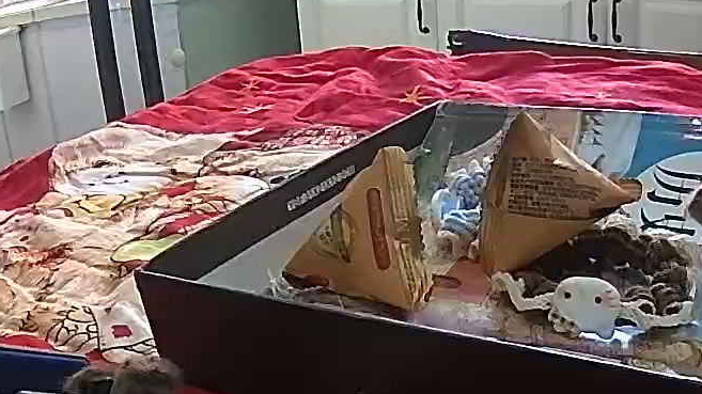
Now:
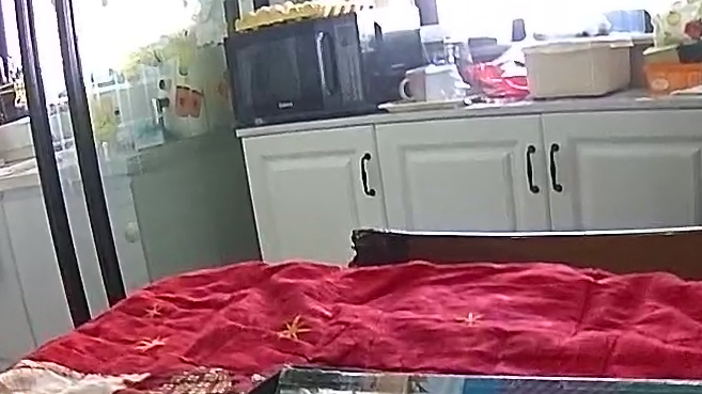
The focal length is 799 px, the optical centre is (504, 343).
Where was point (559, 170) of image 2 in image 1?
[620, 21]
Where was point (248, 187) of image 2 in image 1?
[297, 20]
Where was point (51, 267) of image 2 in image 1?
[91, 93]
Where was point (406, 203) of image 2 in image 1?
hidden
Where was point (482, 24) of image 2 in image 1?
out of view
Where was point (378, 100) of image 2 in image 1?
out of view
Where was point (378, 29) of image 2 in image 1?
out of view
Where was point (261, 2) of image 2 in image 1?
out of view
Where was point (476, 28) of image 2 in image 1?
out of view
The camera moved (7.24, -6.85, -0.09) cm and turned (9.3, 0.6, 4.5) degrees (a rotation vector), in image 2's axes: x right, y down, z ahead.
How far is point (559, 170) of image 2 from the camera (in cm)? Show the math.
In image 1: (620, 21)
Lens distortion: too large to triangulate
Depth by eye ~ 179.3 cm
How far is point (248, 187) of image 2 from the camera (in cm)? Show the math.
In image 1: (297, 20)
Lens distortion: too large to triangulate
Depth by eye ~ 226.4 cm
